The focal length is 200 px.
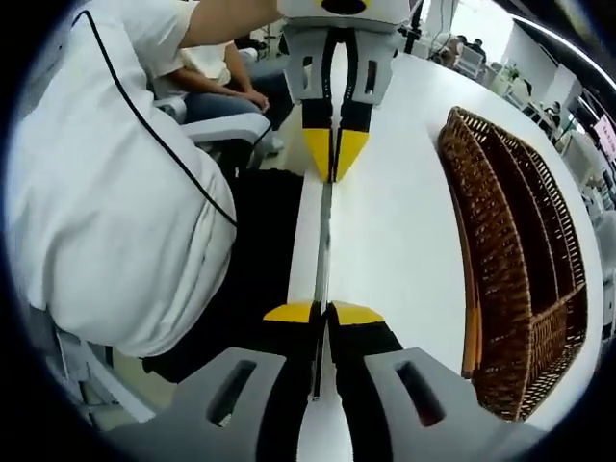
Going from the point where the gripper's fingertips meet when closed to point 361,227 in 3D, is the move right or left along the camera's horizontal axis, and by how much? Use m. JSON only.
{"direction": "right", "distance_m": 0.021}

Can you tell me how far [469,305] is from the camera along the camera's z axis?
0.397ft

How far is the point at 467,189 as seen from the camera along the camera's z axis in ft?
0.532

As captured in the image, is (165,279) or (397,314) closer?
(397,314)

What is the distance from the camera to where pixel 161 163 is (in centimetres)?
14.9

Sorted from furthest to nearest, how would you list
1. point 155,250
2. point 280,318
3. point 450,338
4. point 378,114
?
point 378,114
point 155,250
point 450,338
point 280,318

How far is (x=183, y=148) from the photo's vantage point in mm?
184

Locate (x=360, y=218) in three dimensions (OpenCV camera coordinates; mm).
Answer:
(32, 1, 155)

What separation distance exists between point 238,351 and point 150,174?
0.169m

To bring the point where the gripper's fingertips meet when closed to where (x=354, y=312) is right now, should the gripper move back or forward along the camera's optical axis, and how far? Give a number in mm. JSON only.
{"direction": "back", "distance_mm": 33}

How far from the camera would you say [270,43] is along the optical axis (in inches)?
89.06

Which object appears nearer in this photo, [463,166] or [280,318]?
[280,318]

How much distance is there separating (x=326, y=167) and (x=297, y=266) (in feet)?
0.266

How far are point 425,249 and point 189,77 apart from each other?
0.843 metres

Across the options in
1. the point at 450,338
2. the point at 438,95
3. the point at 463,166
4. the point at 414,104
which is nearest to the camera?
the point at 450,338

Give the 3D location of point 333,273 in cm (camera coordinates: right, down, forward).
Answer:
(1.0, 3.8, 13.2)

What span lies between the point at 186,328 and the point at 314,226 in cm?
19.8

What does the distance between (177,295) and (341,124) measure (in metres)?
0.219

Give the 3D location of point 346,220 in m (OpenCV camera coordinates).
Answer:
(0.022, 0.003, 0.153)

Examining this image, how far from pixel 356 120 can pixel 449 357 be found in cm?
19.4

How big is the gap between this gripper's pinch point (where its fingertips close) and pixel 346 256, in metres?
0.031

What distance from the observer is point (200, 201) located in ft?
0.636

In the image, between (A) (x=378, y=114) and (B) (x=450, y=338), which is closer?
(B) (x=450, y=338)

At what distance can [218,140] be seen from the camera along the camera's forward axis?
1.178 ft

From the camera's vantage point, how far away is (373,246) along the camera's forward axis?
14.4 centimetres

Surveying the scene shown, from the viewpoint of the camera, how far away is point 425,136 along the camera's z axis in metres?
0.227

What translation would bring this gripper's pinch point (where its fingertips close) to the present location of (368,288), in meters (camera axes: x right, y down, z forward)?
(0.022, -0.007, 0.001)
